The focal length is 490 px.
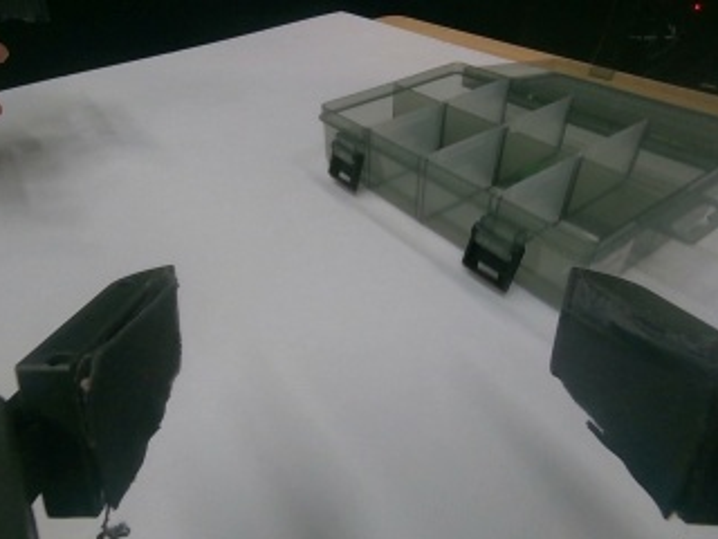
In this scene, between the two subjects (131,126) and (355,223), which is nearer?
(355,223)

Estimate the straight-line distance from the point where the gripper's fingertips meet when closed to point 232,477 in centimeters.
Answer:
10.2

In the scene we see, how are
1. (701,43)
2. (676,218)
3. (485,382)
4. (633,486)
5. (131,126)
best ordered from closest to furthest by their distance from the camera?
1. (633,486)
2. (485,382)
3. (676,218)
4. (131,126)
5. (701,43)

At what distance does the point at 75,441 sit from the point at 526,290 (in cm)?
22.0

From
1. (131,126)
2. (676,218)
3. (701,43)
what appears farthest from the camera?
(701,43)

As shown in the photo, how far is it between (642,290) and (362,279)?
17.2cm

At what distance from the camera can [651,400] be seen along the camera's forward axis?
75 millimetres

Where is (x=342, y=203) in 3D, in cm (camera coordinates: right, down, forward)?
(-1.1, -4.2, 30.8)

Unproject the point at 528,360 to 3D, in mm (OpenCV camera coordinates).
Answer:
(71, 39, 213)

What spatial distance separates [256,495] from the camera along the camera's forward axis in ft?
0.552

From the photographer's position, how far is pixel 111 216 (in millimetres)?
302

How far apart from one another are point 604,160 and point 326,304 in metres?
0.177

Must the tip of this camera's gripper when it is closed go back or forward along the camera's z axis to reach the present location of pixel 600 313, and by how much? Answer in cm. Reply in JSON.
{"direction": "back", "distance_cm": 2.7}

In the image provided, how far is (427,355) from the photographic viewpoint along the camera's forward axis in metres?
0.215

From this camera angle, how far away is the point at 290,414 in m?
0.193

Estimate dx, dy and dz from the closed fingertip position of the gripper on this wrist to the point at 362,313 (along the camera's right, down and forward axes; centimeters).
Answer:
(0.2, 1.5, 12.2)

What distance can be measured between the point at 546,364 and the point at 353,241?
119 millimetres

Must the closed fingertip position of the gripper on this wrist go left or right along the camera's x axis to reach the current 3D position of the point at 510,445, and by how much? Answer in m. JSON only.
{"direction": "right", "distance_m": 0.056}

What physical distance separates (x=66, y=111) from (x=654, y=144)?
0.475 m

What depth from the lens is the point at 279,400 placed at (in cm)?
19.8

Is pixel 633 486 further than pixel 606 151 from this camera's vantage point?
No

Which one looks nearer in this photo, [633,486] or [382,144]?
[633,486]

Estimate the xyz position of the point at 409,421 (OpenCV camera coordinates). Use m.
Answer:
(0.019, 0.059, 0.191)

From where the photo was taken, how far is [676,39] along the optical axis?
5.474 ft

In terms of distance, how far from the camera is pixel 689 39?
168.7 cm

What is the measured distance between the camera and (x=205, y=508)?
16.4 cm

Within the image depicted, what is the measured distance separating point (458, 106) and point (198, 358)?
23.2 cm
